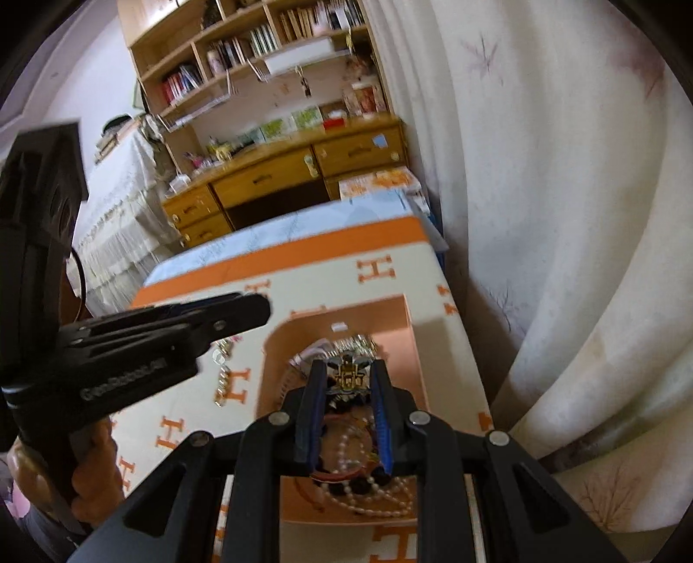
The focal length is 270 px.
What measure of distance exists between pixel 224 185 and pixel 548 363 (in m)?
1.233

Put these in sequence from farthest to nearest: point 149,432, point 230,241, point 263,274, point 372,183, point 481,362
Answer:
1. point 372,183
2. point 230,241
3. point 481,362
4. point 263,274
5. point 149,432

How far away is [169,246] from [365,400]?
146.6 centimetres

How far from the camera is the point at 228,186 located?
1008mm

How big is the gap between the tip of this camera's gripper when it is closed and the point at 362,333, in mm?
129

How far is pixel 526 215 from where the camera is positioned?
24.7 centimetres

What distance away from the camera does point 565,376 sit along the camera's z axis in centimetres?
11.8

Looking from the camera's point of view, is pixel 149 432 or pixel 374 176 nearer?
pixel 149 432

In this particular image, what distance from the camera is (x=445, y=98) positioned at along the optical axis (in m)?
0.351

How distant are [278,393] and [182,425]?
147 millimetres

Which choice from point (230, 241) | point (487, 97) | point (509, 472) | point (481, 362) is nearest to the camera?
point (509, 472)

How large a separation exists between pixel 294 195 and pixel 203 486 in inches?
45.21

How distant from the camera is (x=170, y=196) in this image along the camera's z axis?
41.42 inches

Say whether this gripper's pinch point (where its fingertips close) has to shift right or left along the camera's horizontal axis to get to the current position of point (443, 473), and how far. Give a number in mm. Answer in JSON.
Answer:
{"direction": "right", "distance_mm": 24}

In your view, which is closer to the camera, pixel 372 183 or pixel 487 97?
pixel 487 97

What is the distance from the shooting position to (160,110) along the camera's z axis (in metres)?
0.901

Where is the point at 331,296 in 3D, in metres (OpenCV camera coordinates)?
(-0.020, -0.003, 0.322)

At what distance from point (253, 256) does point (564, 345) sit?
18.32 inches

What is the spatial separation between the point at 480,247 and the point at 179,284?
55.8 cm

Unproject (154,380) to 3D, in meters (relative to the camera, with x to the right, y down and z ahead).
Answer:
(-0.057, 0.025, 0.061)

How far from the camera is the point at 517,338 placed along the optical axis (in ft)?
1.230

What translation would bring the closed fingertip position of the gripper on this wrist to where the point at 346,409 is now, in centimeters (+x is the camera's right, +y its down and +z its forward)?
(-0.2, 5.4, 7.3)

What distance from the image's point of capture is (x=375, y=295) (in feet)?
0.991

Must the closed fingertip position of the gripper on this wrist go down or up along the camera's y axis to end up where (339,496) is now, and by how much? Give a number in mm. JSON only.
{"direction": "down", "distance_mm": 104}

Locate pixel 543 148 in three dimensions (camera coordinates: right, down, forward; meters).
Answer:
(0.193, -0.147, 0.176)

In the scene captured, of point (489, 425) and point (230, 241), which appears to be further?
point (230, 241)

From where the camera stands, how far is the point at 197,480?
4.7 centimetres
